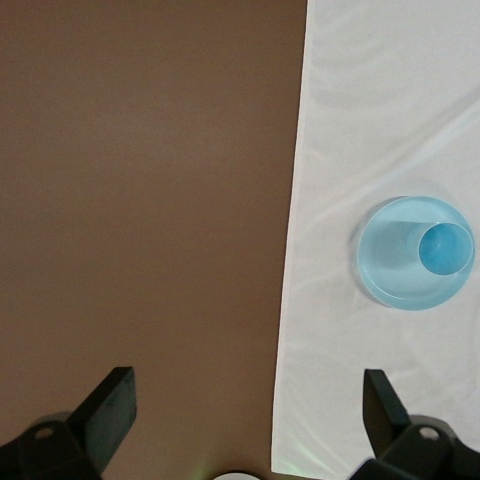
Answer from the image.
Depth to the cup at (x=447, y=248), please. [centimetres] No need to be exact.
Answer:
I'd estimate 58 centimetres.
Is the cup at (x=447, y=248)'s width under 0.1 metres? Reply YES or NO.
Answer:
YES
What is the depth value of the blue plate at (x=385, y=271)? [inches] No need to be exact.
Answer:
I'd estimate 25 inches.
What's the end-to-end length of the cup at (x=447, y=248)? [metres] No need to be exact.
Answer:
It's about 0.14 metres long.
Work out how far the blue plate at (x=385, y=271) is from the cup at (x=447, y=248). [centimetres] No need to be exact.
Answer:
Just about 10 centimetres.
